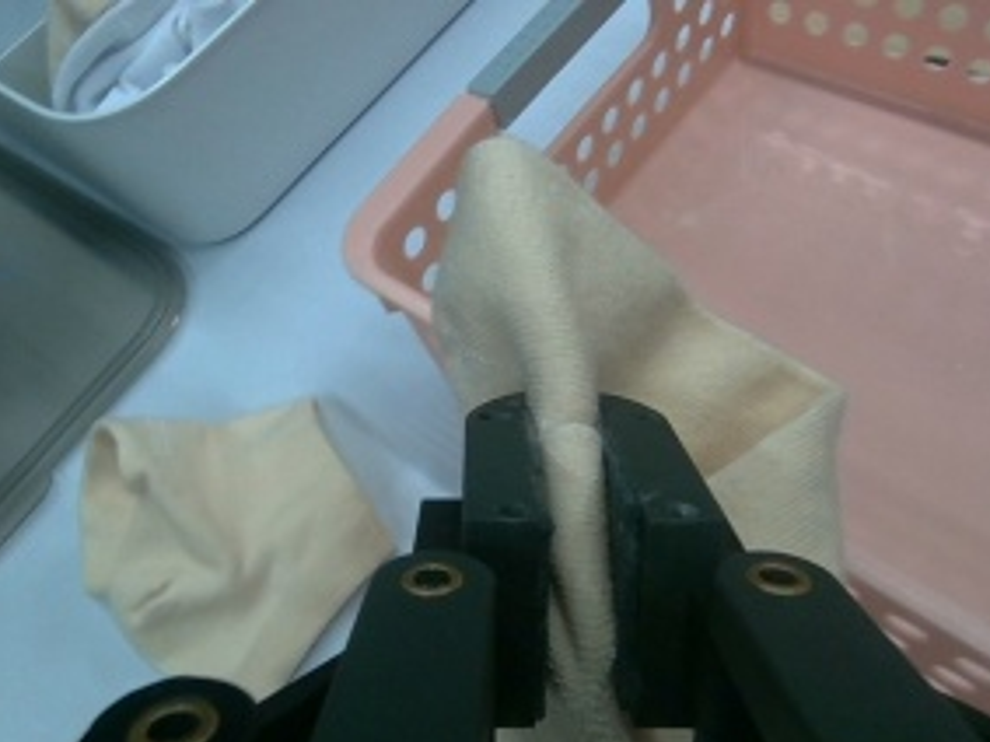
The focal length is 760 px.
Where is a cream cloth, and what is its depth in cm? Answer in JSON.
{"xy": [568, 323], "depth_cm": 10.3}
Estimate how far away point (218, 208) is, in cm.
30.6
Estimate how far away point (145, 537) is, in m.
0.248
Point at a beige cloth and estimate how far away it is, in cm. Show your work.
Location: (236, 533)
Opposite edges: (84, 569), (391, 540)
Apparent size = sqrt((391 - 84)^2 + (569 - 540)^2) = 308 px
Actual size ≈ 10.6 cm
Depth = focal length * actual size / apparent size = 760 * 10.6 / 308 = 26.2 cm
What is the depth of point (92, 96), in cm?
27.3
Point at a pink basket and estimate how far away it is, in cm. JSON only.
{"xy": [925, 180], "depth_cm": 26.8}
